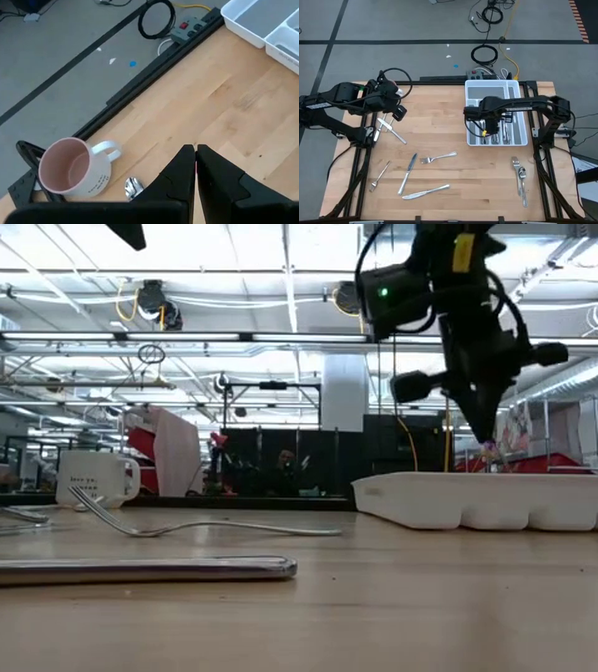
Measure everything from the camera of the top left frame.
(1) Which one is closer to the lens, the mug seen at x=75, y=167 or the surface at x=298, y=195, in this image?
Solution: The surface at x=298, y=195.
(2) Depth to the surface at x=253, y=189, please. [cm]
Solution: Approximately 6.1 cm.
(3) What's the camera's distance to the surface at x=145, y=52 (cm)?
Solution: Approximately 165.3 cm.
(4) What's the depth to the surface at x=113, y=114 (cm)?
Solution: Approximately 50.6 cm.
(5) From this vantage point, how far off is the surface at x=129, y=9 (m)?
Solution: Approximately 1.883 m.
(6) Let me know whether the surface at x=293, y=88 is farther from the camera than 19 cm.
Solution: Yes.
